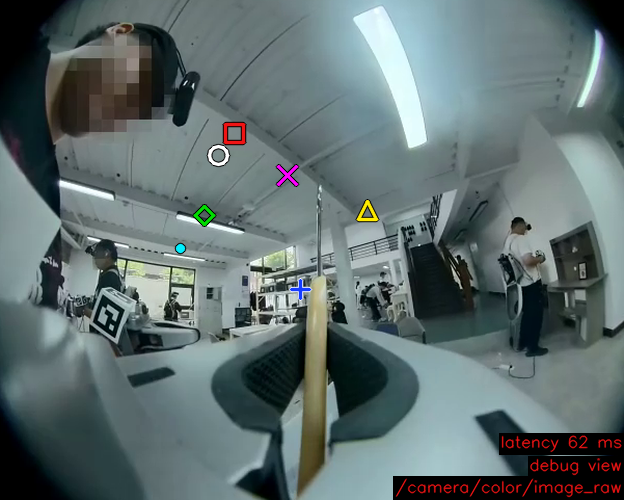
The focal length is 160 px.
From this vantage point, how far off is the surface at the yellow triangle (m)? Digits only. 2.75
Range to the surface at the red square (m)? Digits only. 1.28
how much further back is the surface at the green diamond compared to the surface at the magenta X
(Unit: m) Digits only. 0.53
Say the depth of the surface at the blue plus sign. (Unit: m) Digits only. 2.87
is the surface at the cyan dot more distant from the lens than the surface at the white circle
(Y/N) Y
